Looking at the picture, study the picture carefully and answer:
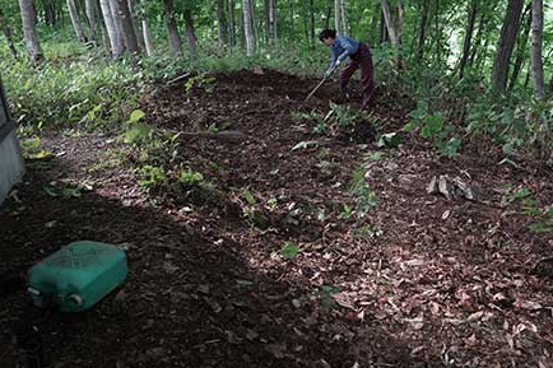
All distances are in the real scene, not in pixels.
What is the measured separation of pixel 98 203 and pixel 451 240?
3.23 m

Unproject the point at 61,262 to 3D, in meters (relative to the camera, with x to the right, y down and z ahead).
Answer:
(-1.17, 0.43, 2.32)

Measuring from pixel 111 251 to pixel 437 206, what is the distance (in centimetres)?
326

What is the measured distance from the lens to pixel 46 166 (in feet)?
15.7

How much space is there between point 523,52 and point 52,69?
14.9 meters

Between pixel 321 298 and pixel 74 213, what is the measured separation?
218 cm

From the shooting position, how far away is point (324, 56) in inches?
438

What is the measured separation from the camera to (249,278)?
123 inches

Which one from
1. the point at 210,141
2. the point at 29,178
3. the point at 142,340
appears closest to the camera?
the point at 142,340

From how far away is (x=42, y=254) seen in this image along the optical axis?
10.0 ft

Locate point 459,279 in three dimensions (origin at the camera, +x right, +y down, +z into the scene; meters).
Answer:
(1.49, 0.78, 3.31)

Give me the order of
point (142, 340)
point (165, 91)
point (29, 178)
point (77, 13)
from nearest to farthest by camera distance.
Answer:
1. point (142, 340)
2. point (29, 178)
3. point (165, 91)
4. point (77, 13)

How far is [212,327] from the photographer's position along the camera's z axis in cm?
246

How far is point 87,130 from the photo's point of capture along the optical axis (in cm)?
610

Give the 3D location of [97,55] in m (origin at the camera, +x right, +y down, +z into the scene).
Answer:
(-4.20, -3.01, 10.29)

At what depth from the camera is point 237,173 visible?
16.3 ft

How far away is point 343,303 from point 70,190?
2.71 metres

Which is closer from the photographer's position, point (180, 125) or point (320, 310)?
point (320, 310)

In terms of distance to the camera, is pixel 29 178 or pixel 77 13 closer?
pixel 29 178

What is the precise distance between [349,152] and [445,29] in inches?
339

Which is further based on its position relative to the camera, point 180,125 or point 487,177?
point 180,125

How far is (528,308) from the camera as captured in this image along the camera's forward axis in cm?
297

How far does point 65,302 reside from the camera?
7.36 ft
